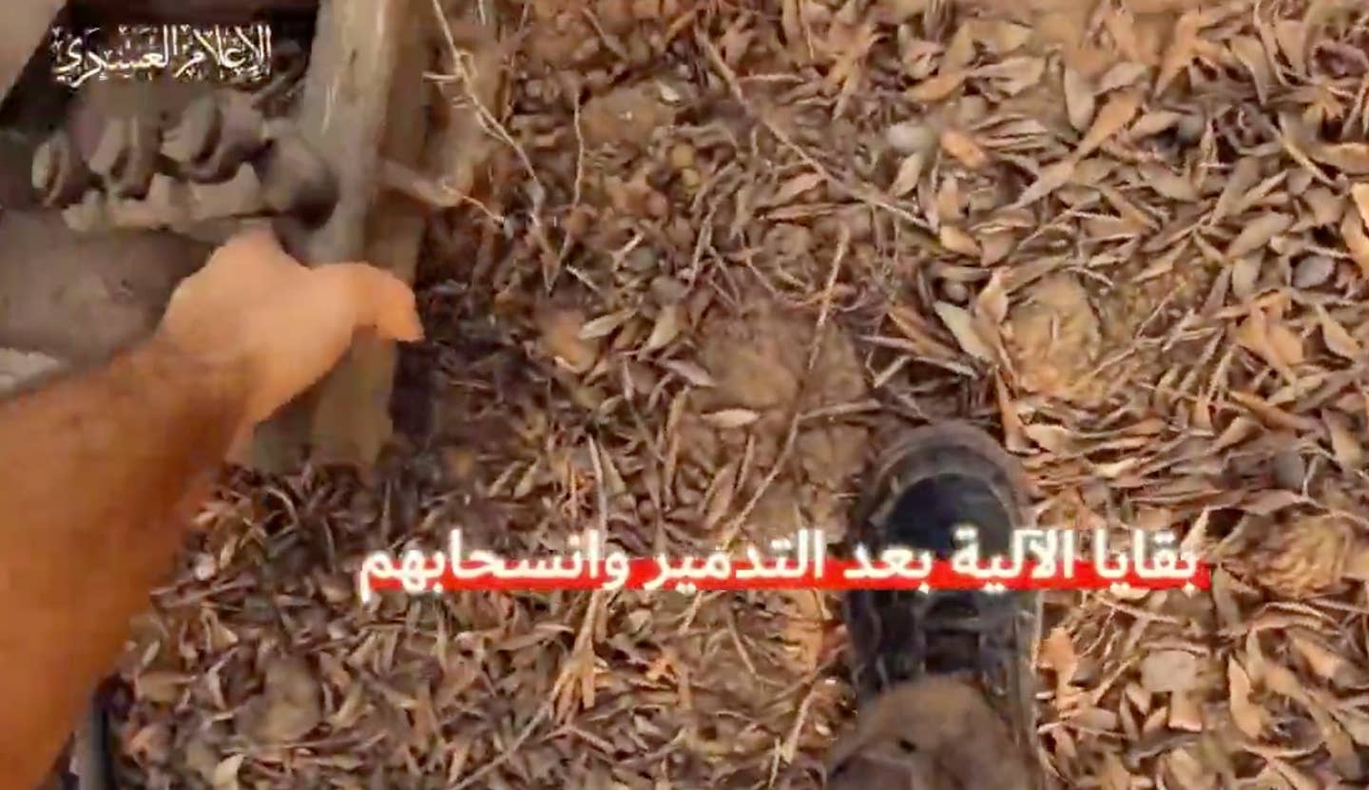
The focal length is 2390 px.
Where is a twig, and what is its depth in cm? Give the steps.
Pixel: (799, 397)
Endpoints: (724, 545), (848, 230)
Apparent span = sqrt((848 - 724)^2 + (545 - 230)^2) = 339 px
Actual span: about 21.3 cm
Depth = focal length * actual span / apparent span = 2390 * 21.3 / 339 = 150.2 cm
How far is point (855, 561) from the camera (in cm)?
151.7
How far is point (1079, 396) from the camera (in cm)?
148.6
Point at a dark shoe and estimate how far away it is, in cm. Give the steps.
Pixel: (946, 618)
Endpoints: (933, 426), (1026, 752)
Apparent span = sqrt((1026 - 933)^2 + (752 - 426)^2) = 339 px
Actual span: about 21.2 cm
Depth = focal length * actual span / apparent span = 2390 * 21.2 / 339 = 149.5 cm
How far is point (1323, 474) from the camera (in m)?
1.473
